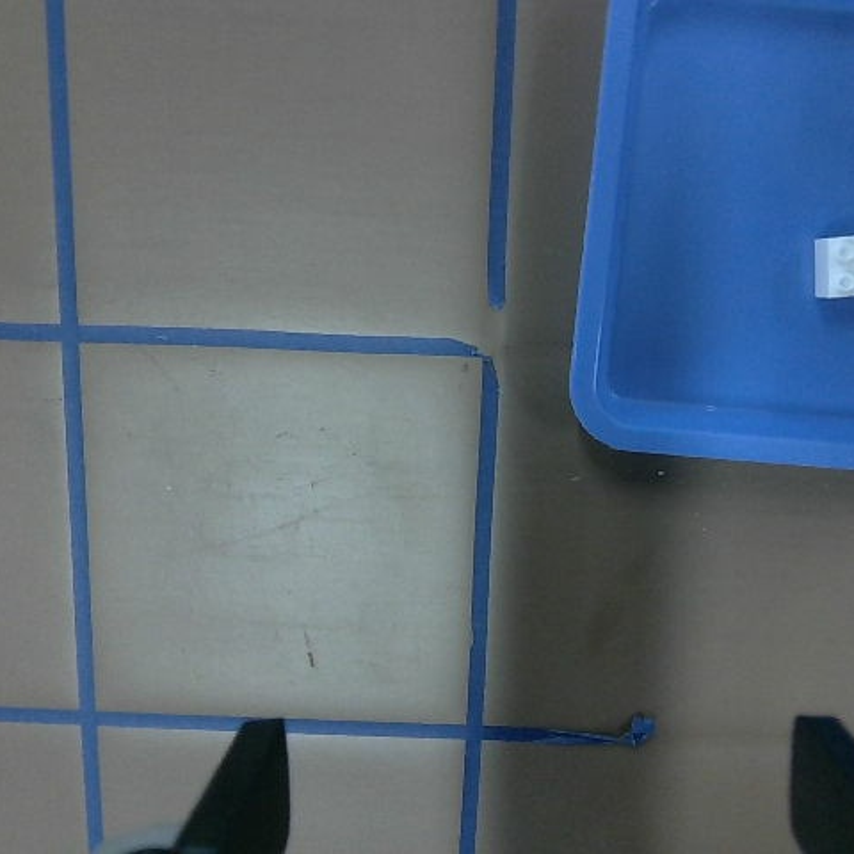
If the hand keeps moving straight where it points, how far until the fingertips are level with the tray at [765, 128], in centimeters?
Roughly 30.5 centimetres
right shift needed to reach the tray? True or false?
True
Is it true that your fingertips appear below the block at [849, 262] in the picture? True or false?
True
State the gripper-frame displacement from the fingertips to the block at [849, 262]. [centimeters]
18.5 centimetres to the right, 11.7 centimetres up and 29.1 centimetres forward
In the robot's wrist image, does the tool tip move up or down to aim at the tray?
Up
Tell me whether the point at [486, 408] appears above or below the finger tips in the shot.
Above
